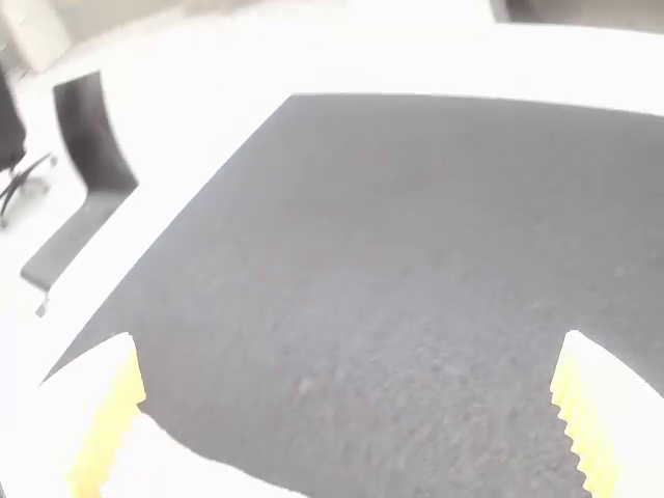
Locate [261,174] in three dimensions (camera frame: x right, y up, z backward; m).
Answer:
(-0.117, 0.128, -0.857)

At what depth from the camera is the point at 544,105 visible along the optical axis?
2.360ft

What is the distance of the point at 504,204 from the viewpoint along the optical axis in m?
0.621

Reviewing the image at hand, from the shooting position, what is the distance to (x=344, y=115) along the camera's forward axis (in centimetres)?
89.1

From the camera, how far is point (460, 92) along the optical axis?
82.6cm

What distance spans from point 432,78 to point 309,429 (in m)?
0.614

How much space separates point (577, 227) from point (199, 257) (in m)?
0.492

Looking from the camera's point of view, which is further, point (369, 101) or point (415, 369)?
point (369, 101)

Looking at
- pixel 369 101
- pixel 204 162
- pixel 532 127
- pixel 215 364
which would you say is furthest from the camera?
pixel 204 162

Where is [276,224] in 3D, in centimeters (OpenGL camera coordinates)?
(-8.3, 4.6, -75.6)

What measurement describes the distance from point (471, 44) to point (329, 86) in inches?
10.70

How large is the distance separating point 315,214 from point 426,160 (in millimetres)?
160

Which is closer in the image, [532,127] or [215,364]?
[215,364]

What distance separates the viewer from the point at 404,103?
0.851 meters

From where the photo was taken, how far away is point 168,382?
62.4cm

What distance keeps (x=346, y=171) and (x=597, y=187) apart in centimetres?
34.5

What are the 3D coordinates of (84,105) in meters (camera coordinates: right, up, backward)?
(-0.732, 0.444, -1.442)

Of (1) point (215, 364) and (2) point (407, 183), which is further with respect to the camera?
(2) point (407, 183)

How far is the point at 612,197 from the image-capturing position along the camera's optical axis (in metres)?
0.563

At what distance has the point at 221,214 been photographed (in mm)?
826

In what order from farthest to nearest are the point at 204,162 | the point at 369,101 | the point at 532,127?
the point at 204,162 > the point at 369,101 > the point at 532,127

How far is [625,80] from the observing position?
70.4 centimetres

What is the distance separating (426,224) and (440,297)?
11.1 centimetres
